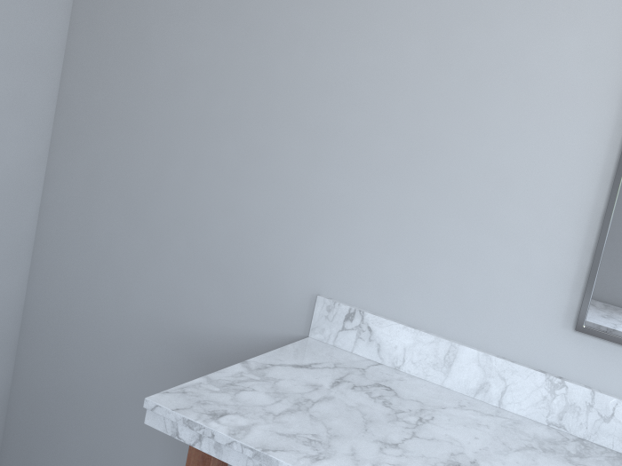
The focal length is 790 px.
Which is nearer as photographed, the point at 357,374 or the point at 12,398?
the point at 357,374

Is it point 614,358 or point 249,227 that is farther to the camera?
point 249,227

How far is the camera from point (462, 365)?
1.80 metres

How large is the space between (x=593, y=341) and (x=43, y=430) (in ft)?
5.53

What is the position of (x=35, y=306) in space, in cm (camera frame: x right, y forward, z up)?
(-85, 248, -23)

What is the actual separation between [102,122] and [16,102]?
242 millimetres

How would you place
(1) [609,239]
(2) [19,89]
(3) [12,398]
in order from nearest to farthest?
(1) [609,239] → (2) [19,89] → (3) [12,398]

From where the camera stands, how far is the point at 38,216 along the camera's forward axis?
2450 millimetres

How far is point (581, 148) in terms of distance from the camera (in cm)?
167

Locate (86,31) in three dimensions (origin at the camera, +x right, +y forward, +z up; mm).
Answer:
(-660, 2315, 594)

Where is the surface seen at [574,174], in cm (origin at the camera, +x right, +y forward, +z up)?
(57, 168, 13)

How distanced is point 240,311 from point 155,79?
2.27 ft

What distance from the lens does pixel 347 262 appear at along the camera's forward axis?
6.40ft

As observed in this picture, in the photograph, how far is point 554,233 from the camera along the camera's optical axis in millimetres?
1706

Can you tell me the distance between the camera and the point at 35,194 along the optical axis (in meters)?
2.42

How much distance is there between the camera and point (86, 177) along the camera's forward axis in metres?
2.35

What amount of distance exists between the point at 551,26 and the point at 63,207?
1503mm

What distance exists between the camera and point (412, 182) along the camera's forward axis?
1.86m

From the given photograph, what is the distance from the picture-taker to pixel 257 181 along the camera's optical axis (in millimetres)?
2063

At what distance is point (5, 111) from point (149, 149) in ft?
1.39

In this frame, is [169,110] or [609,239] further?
[169,110]

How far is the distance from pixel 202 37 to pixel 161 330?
0.82 metres

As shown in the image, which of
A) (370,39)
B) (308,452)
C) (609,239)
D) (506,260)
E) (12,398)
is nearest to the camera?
(308,452)
